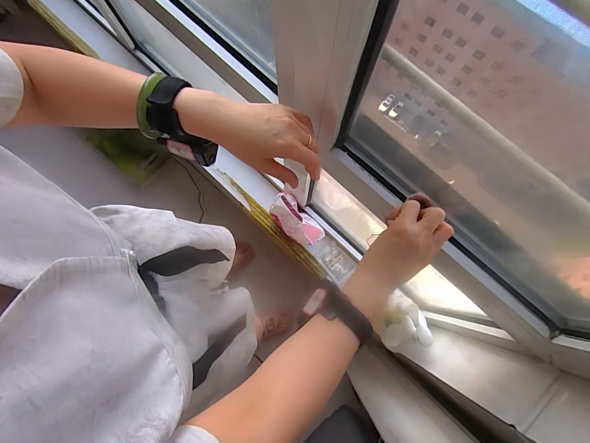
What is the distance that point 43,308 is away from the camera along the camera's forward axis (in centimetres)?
19.0

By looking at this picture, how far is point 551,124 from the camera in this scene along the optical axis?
25.01 inches

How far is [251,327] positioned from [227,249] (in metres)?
0.177

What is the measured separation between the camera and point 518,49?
1.755ft

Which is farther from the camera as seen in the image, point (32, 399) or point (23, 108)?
point (23, 108)

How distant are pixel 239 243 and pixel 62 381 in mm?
1175

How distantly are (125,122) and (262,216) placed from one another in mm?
685

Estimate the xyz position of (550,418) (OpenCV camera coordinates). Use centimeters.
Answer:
(34.1, 26.4, 41.6)

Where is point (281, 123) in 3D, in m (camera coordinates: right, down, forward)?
(-0.014, -0.104, 0.330)

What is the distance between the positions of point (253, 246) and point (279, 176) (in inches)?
39.37

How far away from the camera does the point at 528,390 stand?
48.2 cm

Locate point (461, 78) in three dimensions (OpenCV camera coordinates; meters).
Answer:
(0.322, -0.277, 0.602)

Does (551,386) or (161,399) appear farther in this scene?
(551,386)

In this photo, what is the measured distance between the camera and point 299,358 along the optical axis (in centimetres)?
31.3

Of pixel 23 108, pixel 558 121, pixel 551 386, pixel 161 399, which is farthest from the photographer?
pixel 558 121

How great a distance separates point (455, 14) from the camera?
19.12 inches

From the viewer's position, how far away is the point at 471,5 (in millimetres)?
472

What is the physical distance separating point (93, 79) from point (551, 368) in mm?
702

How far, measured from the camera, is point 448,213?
15.83 inches

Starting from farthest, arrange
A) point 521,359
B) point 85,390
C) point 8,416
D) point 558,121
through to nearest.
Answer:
point 558,121, point 521,359, point 85,390, point 8,416

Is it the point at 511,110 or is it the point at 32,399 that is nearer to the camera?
the point at 32,399

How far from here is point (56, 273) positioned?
0.205 m

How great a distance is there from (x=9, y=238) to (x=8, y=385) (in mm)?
94
